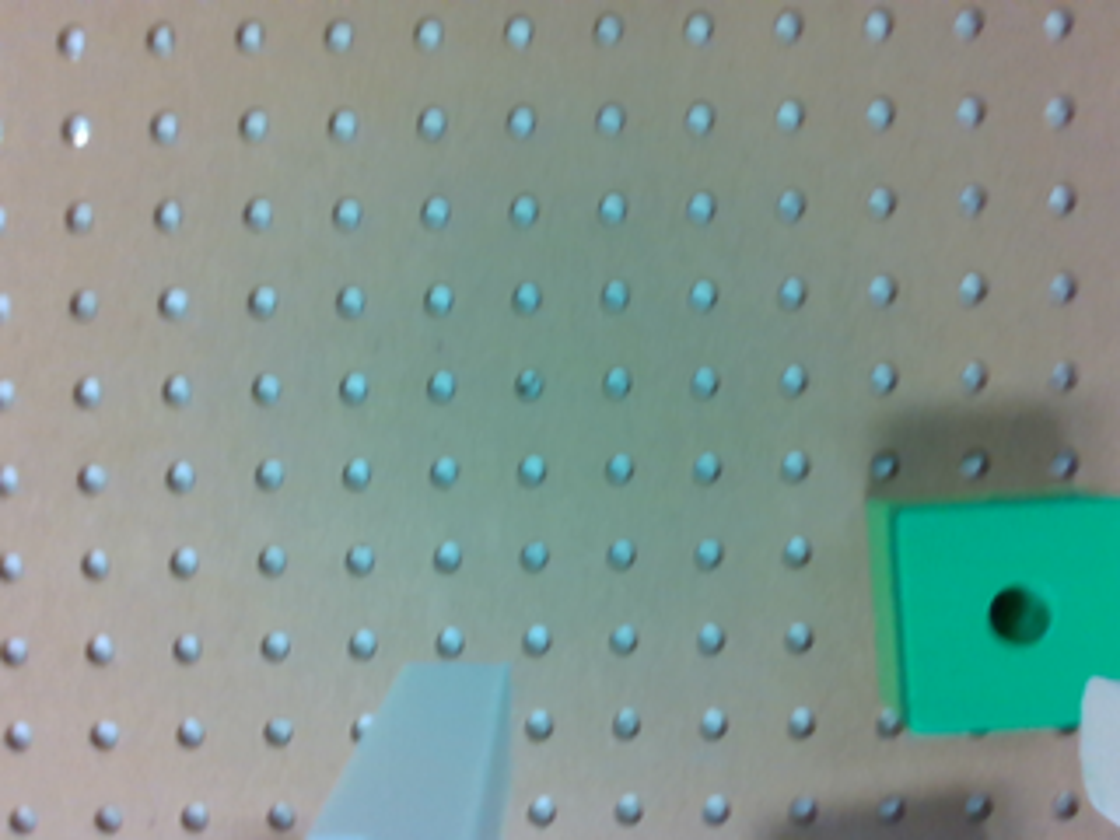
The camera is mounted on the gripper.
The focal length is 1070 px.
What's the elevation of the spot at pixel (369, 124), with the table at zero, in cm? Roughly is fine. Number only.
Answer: 0
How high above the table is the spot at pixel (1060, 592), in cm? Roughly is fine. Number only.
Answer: 3
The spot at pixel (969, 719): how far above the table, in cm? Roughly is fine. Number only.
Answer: 3
